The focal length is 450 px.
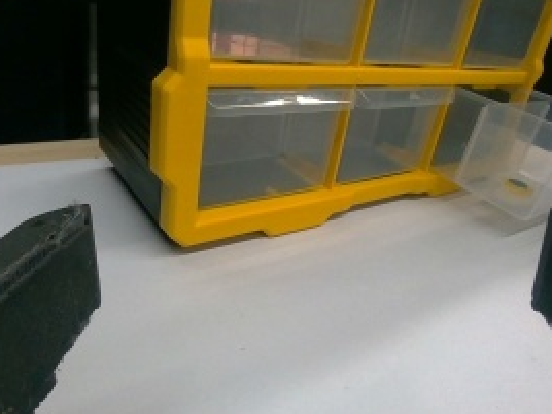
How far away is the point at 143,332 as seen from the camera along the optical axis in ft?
0.74

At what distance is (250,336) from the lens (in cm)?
23.6

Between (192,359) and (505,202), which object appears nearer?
(192,359)

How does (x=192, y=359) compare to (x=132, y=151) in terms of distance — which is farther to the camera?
(x=132, y=151)

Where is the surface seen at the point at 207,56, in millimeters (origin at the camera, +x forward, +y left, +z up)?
(229, 36, 78)

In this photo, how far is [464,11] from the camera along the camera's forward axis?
0.35 metres

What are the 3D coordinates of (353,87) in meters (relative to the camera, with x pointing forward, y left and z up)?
(0.312, -0.054, 0.084)

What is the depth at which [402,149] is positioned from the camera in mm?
389

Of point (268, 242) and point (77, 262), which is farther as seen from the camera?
point (268, 242)

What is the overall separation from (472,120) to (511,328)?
0.18 m

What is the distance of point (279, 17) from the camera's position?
0.26m

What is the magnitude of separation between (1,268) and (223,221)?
227 mm

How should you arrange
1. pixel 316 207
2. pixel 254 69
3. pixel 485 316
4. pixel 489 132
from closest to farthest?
pixel 254 69 → pixel 485 316 → pixel 316 207 → pixel 489 132

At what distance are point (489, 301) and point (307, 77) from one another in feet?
0.62

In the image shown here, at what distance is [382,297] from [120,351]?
0.510 feet

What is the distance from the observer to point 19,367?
0.07 meters

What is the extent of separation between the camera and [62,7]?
3.882 feet

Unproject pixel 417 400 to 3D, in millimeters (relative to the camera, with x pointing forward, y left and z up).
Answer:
(216, -67, -92)

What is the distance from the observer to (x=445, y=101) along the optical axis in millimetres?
371

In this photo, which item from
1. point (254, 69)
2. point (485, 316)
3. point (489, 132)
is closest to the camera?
point (254, 69)

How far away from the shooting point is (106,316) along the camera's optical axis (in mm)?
233

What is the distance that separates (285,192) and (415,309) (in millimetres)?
120

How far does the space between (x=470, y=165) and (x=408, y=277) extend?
136mm
